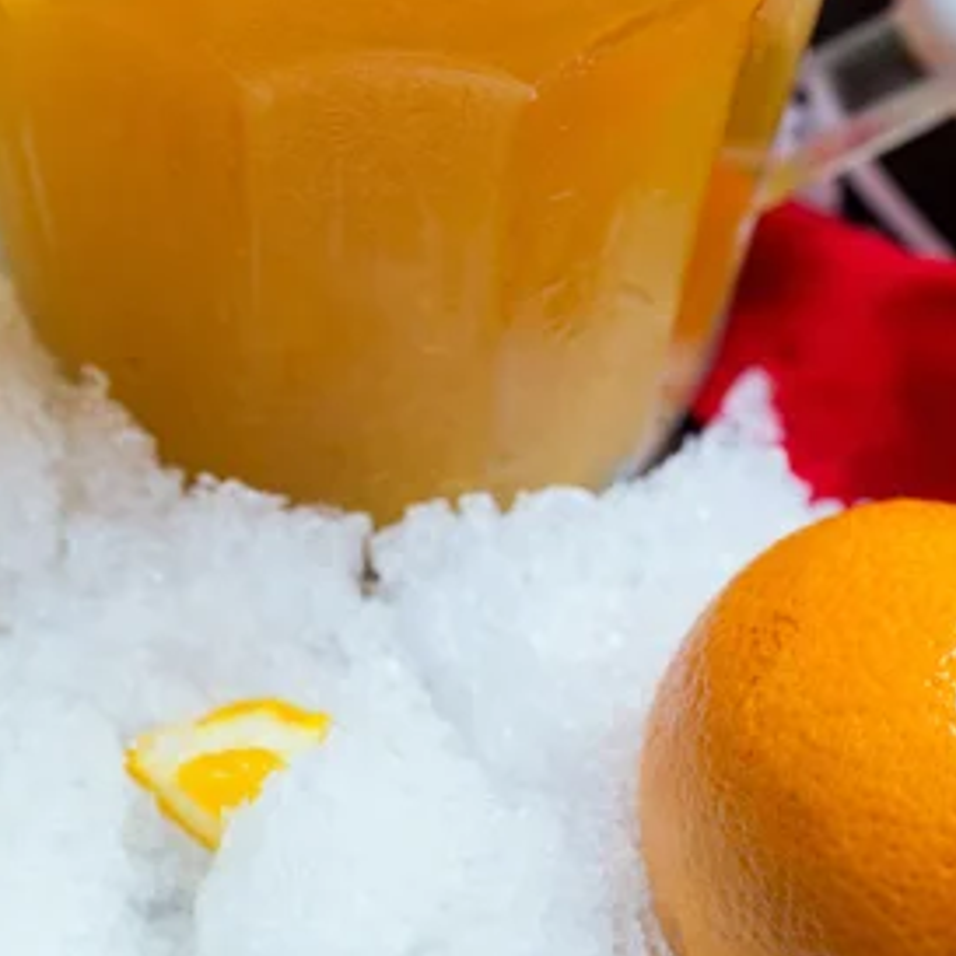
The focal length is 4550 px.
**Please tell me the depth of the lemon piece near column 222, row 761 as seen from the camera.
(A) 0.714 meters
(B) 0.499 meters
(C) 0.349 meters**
B

